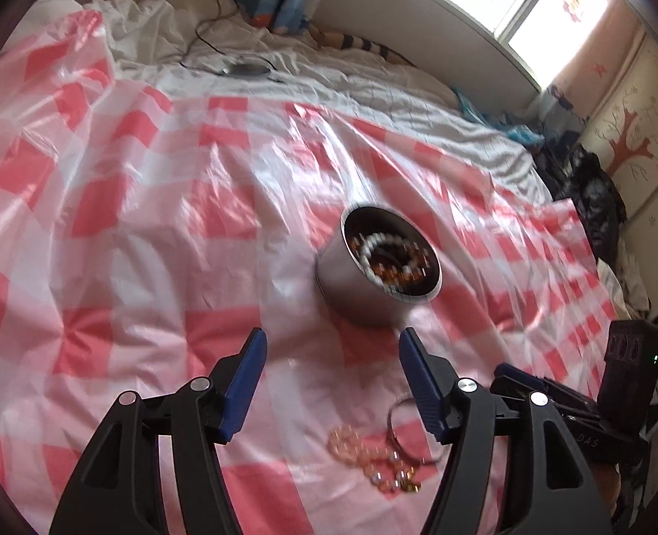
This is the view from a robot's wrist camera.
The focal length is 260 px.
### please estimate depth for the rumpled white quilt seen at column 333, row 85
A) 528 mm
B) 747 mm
A)

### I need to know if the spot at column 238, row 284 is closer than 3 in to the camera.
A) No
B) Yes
A)

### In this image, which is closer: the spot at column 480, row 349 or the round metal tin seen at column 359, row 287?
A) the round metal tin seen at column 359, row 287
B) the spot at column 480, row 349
A)

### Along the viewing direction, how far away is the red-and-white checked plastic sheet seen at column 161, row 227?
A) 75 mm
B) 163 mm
B)

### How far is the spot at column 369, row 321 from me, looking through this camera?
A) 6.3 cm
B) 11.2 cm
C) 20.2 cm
C)

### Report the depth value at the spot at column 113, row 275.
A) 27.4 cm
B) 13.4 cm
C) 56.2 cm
B)

